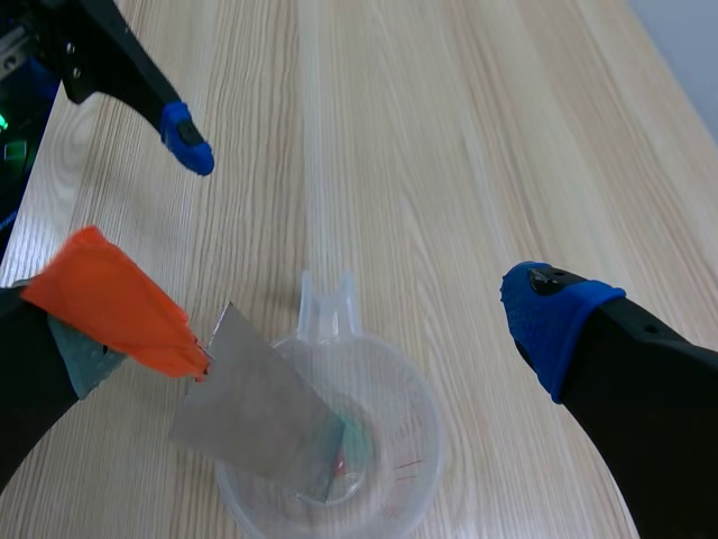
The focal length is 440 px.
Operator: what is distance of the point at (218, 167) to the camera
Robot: 344 millimeters
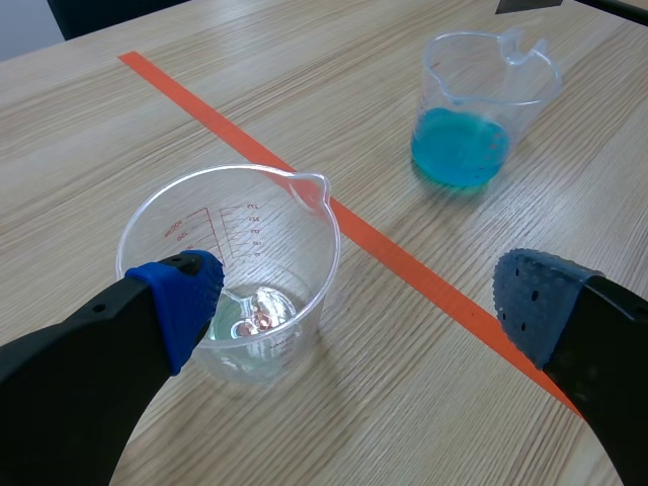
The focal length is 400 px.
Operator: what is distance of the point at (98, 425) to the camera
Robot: 74 millimeters
